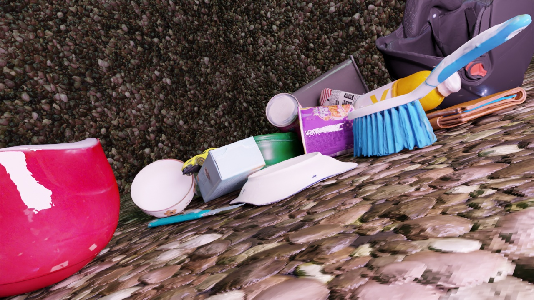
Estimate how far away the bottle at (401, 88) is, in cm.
65.0
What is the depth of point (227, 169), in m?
0.62
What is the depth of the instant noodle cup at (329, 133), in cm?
68.8
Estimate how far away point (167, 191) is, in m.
0.67
